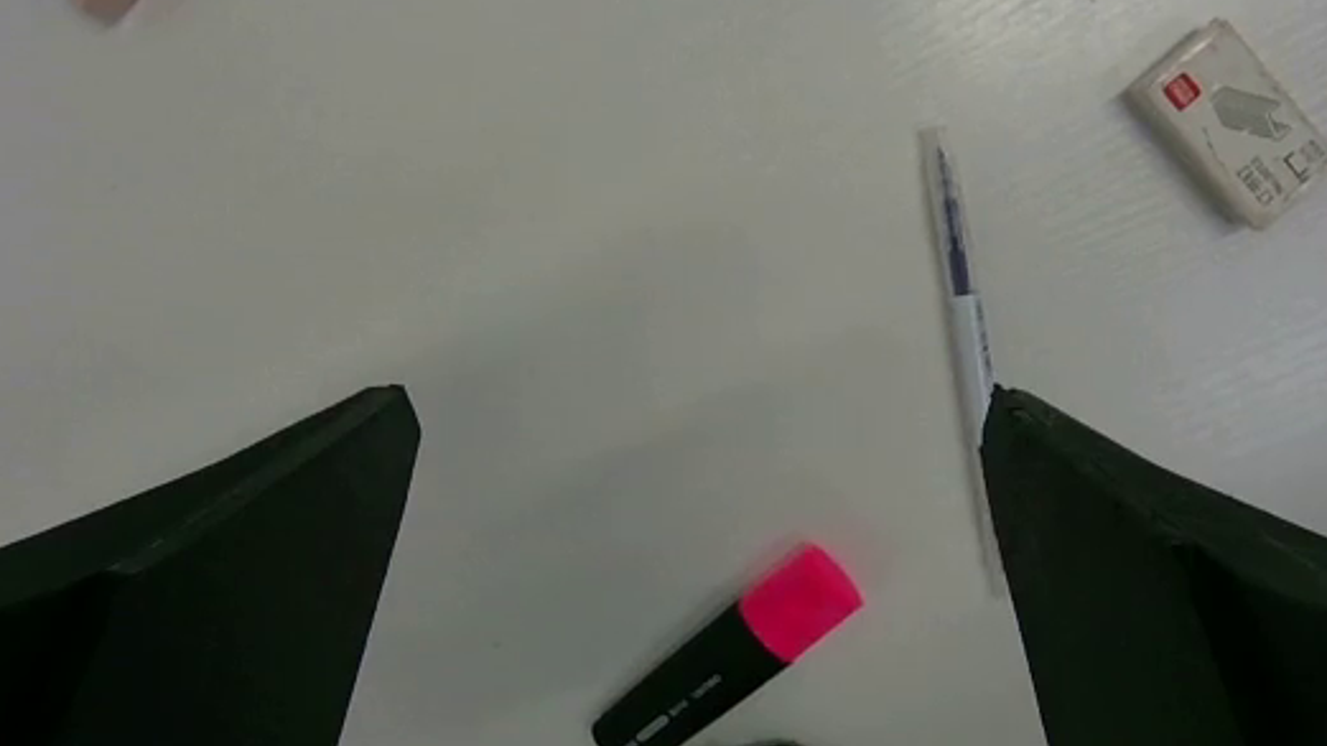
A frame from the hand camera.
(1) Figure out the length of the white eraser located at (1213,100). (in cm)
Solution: Approx. 5.6cm
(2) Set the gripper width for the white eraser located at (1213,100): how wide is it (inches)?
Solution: Approx. 1.3in
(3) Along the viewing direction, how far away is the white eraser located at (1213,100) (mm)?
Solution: Approx. 284mm
